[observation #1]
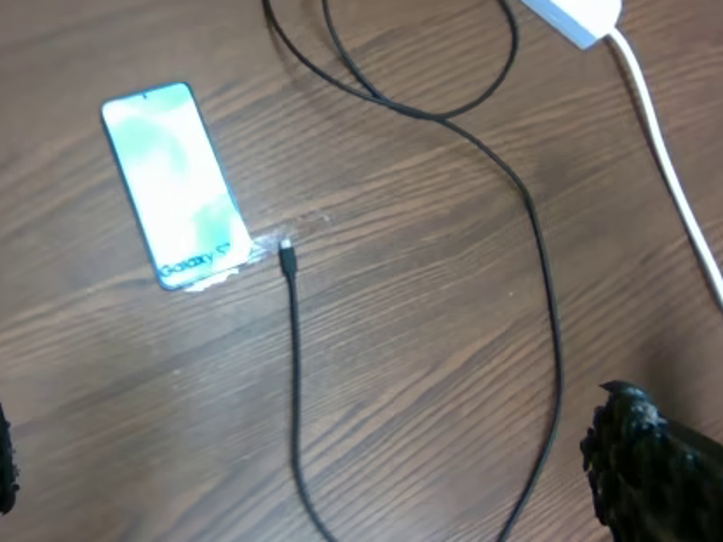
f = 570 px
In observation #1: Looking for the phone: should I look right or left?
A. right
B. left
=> B
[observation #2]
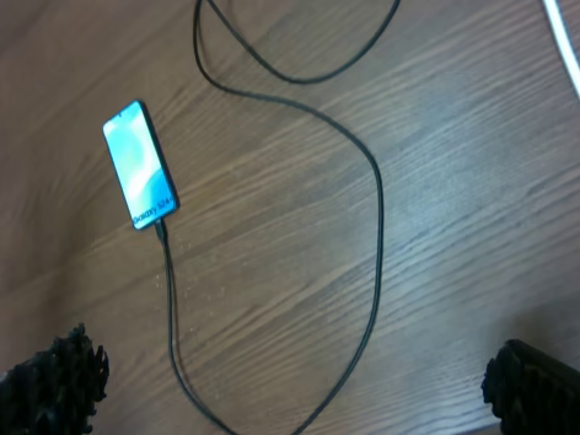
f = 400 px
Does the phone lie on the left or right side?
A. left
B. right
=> A
